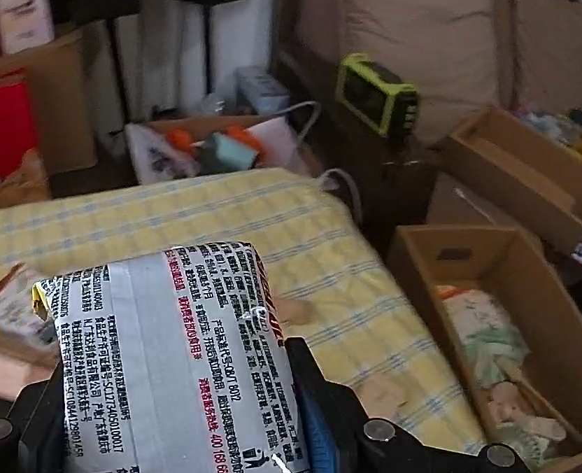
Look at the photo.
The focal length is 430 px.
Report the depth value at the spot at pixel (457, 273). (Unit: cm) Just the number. 68.6
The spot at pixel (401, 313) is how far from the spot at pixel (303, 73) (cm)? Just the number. 69.3
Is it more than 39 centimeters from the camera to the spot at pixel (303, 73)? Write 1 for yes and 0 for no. 1
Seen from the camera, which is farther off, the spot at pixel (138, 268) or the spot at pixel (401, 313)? spot at pixel (401, 313)
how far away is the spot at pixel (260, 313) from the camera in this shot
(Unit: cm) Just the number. 10.5
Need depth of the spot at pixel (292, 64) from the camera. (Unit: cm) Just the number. 97.9
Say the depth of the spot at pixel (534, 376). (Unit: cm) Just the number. 55.1
